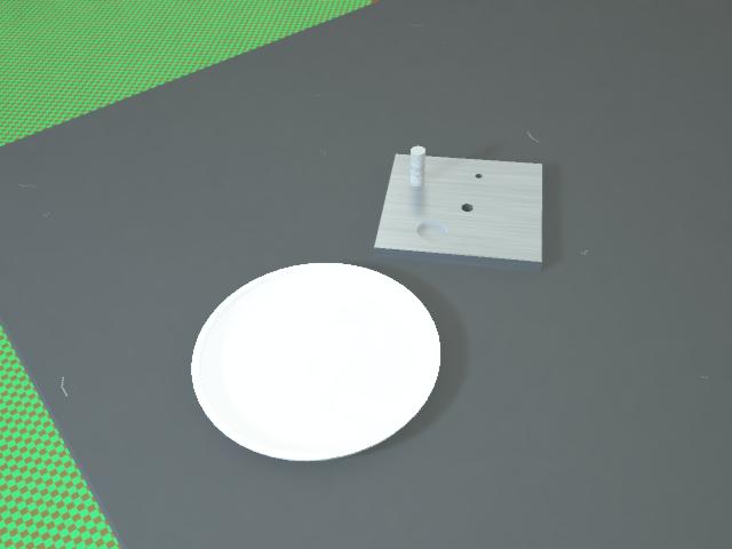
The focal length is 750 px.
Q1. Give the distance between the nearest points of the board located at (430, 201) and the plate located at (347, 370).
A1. 2.0 cm

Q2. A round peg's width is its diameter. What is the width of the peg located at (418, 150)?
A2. 0.9 cm

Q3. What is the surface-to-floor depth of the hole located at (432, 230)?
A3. 0.3 cm

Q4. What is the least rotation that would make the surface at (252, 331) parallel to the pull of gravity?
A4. 90°

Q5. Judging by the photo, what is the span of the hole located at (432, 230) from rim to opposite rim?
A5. 1.8 cm

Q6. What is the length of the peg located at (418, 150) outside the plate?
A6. 2.5 cm

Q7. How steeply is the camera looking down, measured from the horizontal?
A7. 45°

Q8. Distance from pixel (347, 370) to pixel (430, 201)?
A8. 13.7 cm

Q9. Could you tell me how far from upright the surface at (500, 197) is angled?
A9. 90°

